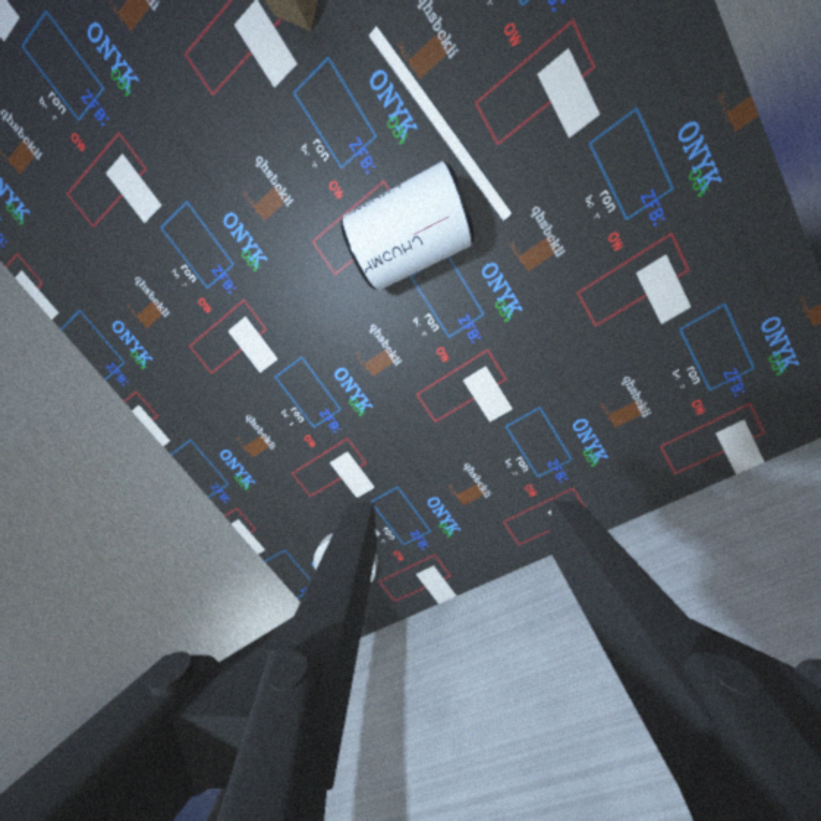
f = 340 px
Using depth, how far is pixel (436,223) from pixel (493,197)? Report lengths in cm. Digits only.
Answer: 9.4
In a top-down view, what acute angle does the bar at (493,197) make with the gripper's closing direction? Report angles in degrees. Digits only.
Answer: 51
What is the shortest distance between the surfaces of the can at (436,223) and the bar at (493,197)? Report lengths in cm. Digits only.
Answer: 2.3
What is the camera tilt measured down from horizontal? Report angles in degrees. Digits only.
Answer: 72
